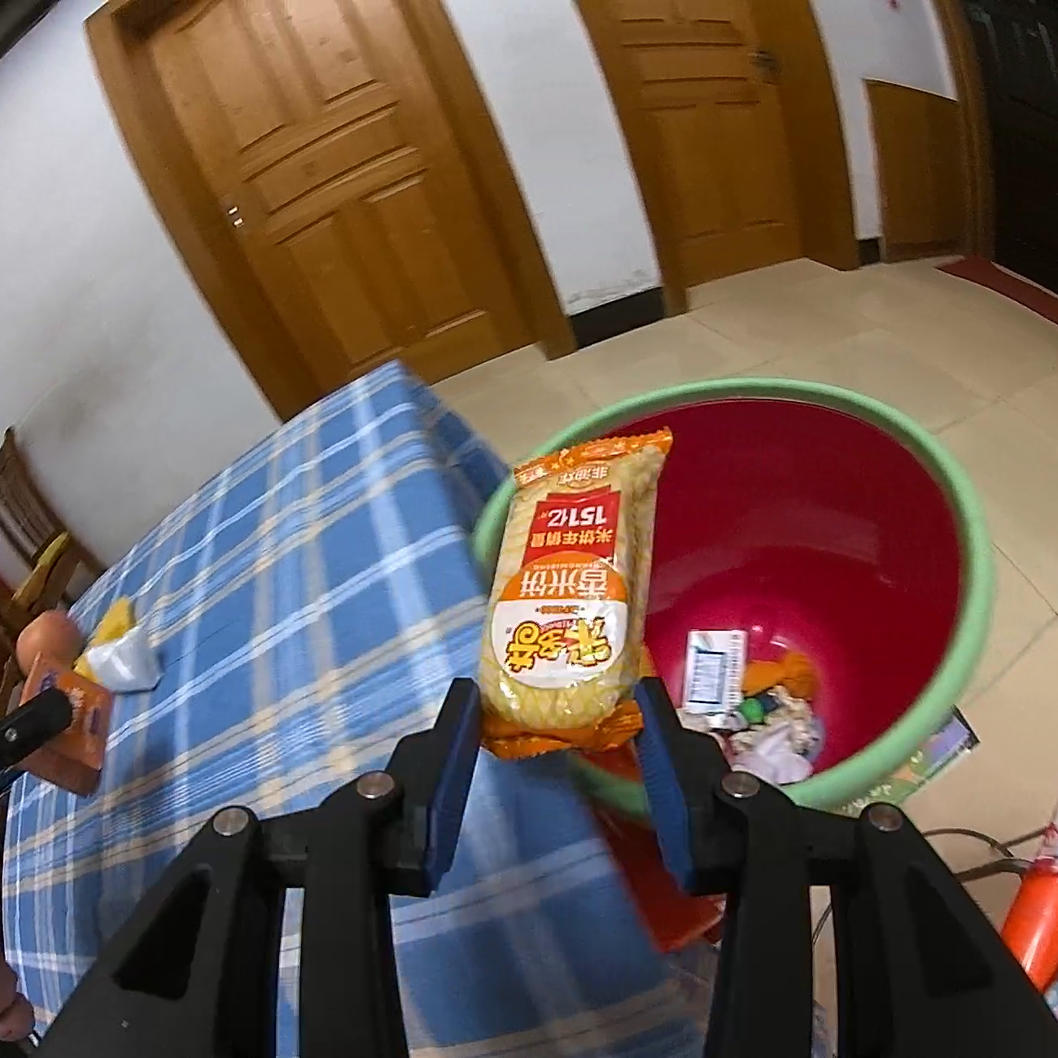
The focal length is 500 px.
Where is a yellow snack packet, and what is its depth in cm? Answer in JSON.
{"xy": [568, 601], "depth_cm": 12.2}
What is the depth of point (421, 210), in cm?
127.1
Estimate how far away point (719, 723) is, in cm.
36.9
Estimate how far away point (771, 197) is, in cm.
148.7
